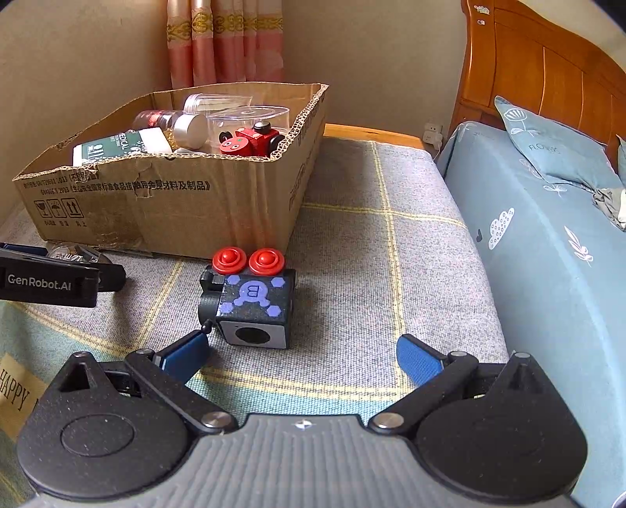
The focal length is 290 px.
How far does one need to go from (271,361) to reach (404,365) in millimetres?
67

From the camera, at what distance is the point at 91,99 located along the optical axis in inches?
14.24

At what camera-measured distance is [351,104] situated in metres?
1.137

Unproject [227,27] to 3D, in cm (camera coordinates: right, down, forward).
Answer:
(-18.1, -58.0, 50.6)

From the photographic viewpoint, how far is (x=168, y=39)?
1.473ft

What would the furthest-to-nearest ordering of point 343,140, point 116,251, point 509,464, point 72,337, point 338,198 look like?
1. point 343,140
2. point 338,198
3. point 116,251
4. point 72,337
5. point 509,464

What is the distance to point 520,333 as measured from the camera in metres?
0.482

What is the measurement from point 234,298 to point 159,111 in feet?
0.892

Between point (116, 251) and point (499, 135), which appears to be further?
point (499, 135)

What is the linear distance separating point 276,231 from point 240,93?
0.861ft

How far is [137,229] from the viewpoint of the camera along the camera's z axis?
0.568 ft

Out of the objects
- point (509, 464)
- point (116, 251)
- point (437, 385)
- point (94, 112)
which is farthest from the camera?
point (94, 112)

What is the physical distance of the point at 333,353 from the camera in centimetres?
15.1

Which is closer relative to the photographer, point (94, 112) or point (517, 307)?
point (94, 112)

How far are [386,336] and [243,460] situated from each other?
12.7cm

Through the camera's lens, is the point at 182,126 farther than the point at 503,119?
No

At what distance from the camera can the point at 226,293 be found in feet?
0.465

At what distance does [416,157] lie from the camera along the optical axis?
1.076 ft

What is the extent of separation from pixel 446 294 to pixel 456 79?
1.278 meters

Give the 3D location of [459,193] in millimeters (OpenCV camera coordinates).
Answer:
(557, -268, 904)

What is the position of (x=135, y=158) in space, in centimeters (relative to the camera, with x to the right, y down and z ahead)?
(-9.3, -6.1, 13.4)

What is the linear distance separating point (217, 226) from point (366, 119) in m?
1.251

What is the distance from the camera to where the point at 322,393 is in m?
0.135
